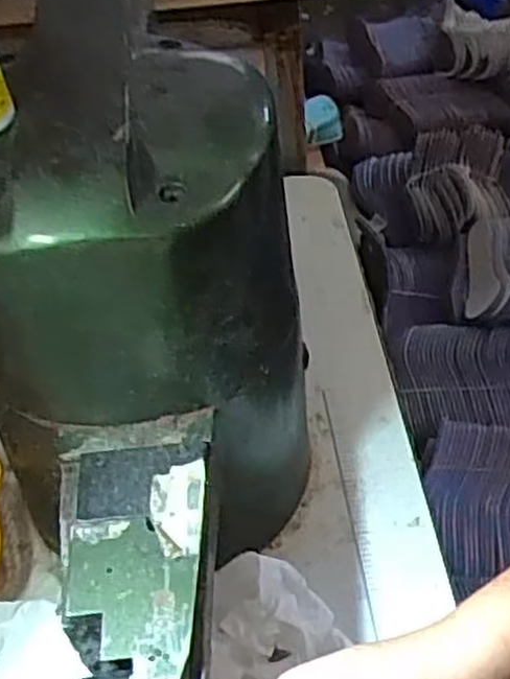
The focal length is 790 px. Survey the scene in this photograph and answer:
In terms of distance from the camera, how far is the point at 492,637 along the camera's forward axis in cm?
31.2

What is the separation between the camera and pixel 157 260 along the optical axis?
1.282ft

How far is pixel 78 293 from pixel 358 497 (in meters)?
0.32

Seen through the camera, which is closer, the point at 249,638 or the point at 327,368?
the point at 249,638

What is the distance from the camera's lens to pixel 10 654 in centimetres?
54.0

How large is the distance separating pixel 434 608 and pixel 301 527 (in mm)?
121

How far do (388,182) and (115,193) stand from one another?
140.2cm

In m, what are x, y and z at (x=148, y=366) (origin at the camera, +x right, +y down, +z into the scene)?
(-0.057, 0.015, 0.432)

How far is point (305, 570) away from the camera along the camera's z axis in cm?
57.8

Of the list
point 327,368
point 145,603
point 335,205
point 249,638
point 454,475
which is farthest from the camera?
point 454,475

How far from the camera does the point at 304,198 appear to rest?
87.2 centimetres

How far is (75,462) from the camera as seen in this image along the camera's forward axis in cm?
45.3

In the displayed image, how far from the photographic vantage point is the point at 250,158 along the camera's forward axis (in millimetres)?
413

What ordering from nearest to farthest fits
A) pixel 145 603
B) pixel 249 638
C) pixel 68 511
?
pixel 145 603
pixel 68 511
pixel 249 638

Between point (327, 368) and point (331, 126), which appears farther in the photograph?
point (331, 126)

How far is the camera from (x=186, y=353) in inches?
17.03

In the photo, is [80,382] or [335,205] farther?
[335,205]

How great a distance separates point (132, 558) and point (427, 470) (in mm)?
836

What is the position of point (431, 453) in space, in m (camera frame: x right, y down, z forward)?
(0.273, 0.177, 1.197)

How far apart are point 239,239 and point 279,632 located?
27.6 centimetres

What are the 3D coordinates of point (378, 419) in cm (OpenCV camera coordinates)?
(10.8, 7.0, 68.3)

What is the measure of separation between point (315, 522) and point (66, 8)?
38.6 centimetres

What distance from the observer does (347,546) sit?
0.60 meters
